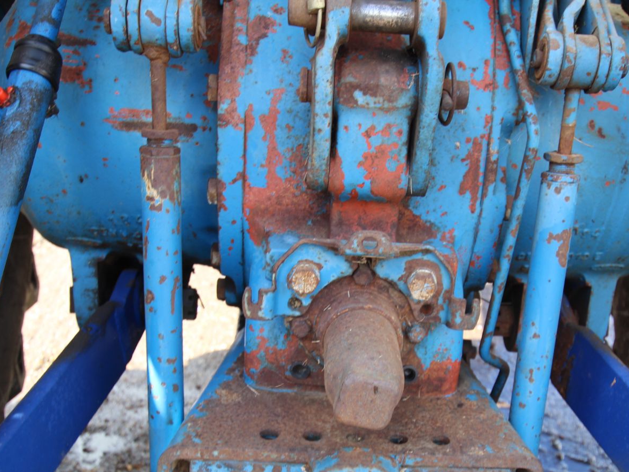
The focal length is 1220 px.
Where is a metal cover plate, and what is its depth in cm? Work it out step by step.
Pixel: (316, 434)
Endpoints: (181, 428), (528, 449)
Apparent size = √((528 − 181)² + (449 − 428)²) = 348 px
Real size ≈ 31.3 cm
Distance = focal length × real size ÷ apparent size = 1220 × 31.3 ÷ 348 = 109.7 cm
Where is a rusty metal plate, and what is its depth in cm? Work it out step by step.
Pixel: (345, 464)
Endpoints: (164, 455), (539, 470)
Apparent size = √((539 − 164)² + (470 − 455)²) = 375 px
Real size ≈ 33.2 cm
Distance = focal length × real size ÷ apparent size = 1220 × 33.2 ÷ 375 = 108.0 cm
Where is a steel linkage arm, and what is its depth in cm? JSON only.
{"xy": [31, 449], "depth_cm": 111.8}
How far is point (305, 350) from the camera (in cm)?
118.1
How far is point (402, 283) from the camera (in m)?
1.11
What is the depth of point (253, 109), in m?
1.13
